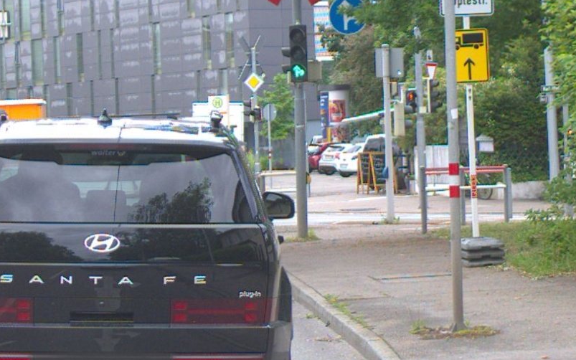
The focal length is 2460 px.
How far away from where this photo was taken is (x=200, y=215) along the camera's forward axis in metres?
11.2

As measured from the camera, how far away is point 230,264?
11.2 metres

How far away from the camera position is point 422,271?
2730 cm

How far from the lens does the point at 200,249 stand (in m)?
11.2

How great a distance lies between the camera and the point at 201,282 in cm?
1117

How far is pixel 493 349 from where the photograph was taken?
17526 mm

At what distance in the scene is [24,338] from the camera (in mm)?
11138

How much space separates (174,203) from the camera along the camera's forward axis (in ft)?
43.9

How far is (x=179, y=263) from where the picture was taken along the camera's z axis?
11152 millimetres
